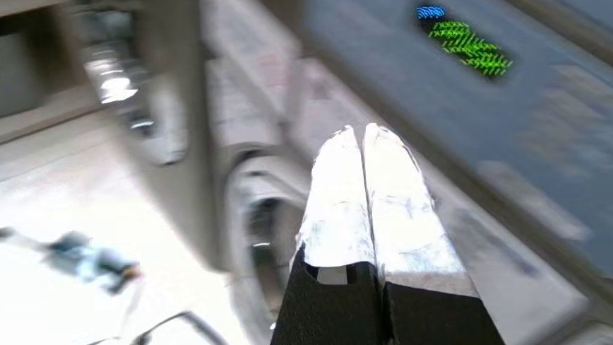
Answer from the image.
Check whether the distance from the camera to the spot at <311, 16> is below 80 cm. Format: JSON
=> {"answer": true}
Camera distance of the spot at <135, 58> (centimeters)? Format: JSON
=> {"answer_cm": 86.6}
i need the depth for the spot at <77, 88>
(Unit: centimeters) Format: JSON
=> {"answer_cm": 162.4}
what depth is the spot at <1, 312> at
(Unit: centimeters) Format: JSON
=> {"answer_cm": 118.5}
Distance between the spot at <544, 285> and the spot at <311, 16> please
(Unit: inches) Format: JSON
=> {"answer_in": 10.0}
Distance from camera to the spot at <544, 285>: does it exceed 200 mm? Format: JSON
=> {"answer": true}
